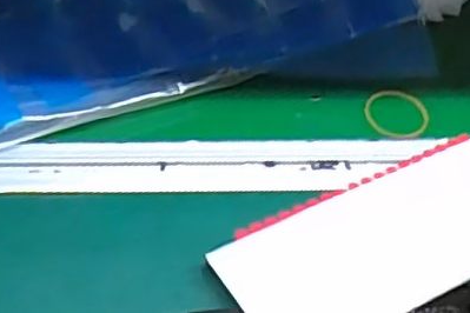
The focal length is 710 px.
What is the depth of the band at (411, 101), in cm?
51.7
